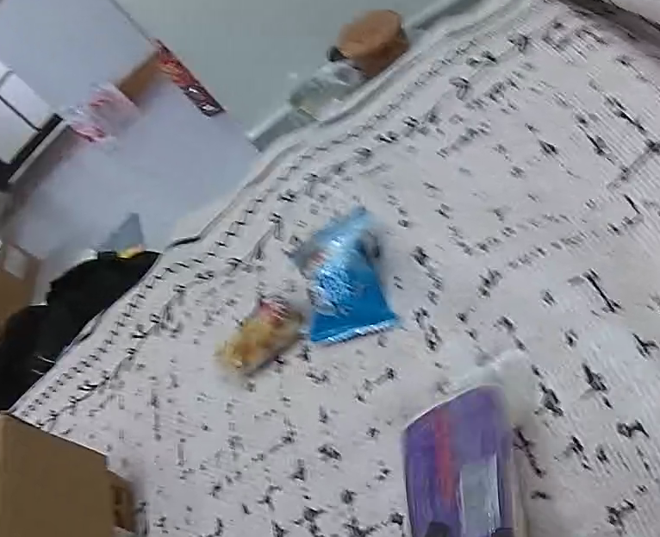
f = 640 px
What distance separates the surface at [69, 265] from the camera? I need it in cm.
Around 188.7 centimetres

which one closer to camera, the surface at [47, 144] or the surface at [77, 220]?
The surface at [77, 220]

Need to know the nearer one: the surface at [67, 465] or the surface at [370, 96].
The surface at [67, 465]

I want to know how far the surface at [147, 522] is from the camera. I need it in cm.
Around 33.1 centimetres

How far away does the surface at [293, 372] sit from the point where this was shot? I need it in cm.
Around 31.7 centimetres

